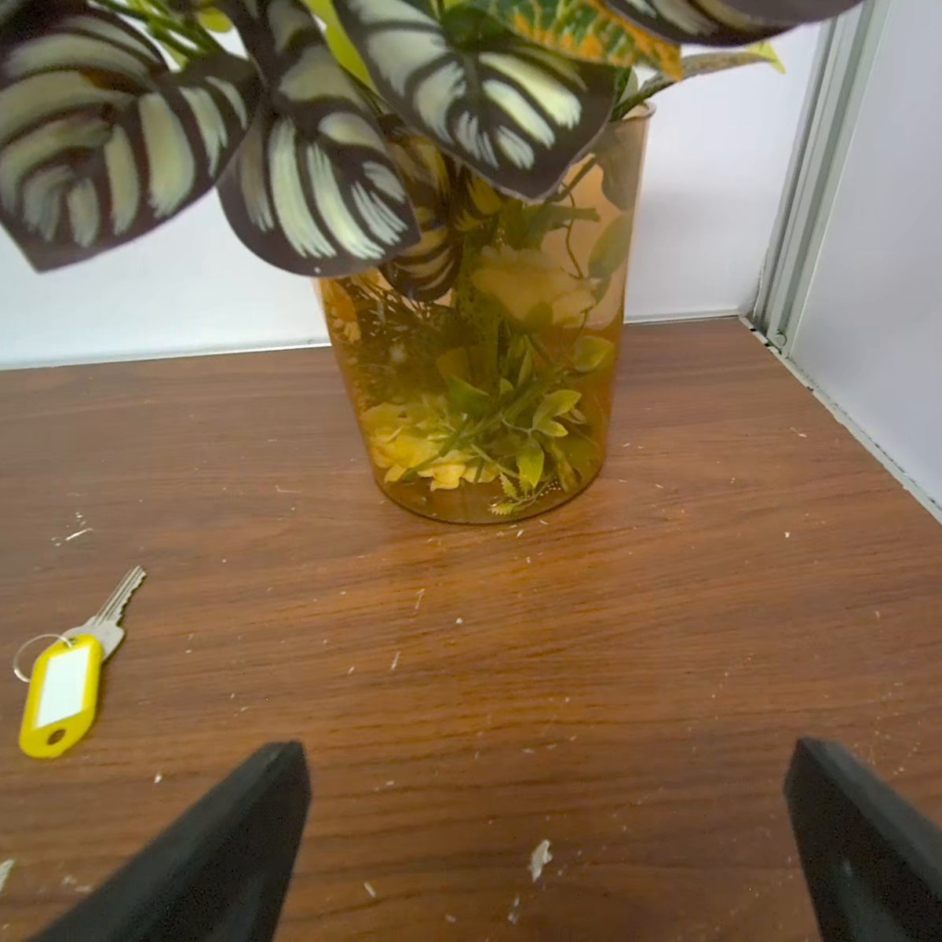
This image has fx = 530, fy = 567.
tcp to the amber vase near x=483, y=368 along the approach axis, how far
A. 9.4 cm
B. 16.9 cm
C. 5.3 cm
B. 16.9 cm
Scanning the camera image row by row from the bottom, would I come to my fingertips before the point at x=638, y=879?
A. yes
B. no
B. no
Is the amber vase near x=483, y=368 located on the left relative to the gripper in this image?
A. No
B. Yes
B. Yes
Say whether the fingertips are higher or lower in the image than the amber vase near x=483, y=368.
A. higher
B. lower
B. lower
